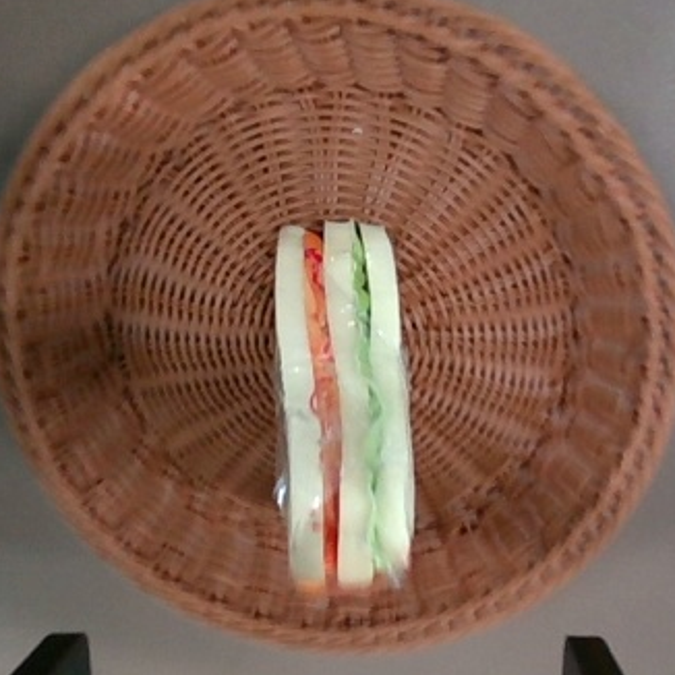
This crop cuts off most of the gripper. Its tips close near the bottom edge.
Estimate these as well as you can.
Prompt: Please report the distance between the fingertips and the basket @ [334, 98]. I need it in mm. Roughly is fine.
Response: 250

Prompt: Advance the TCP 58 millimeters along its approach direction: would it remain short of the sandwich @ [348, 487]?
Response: Yes

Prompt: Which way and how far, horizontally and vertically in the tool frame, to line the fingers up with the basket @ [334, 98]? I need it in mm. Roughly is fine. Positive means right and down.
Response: -11, -145

